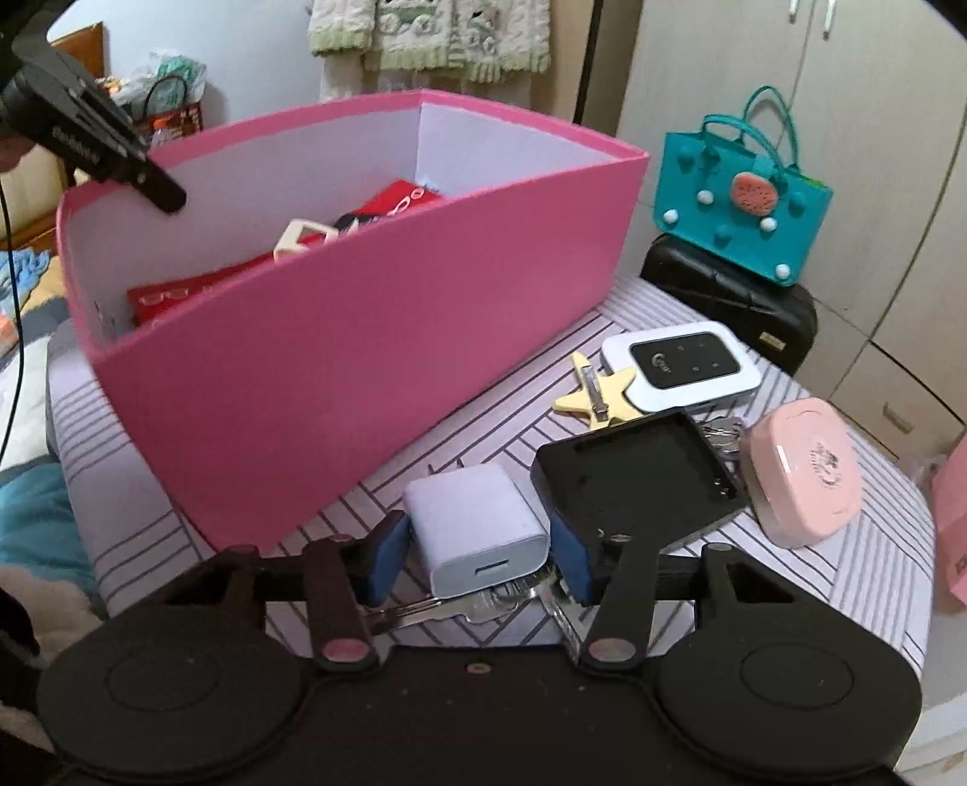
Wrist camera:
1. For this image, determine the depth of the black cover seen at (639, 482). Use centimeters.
18.7
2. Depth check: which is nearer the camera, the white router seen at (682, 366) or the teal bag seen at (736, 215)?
white router
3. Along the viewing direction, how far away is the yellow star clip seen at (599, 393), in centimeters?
22.0
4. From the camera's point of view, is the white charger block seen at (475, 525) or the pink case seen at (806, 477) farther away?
pink case
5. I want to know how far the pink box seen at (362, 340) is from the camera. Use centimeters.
13.8
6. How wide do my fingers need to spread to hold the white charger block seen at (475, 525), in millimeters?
35
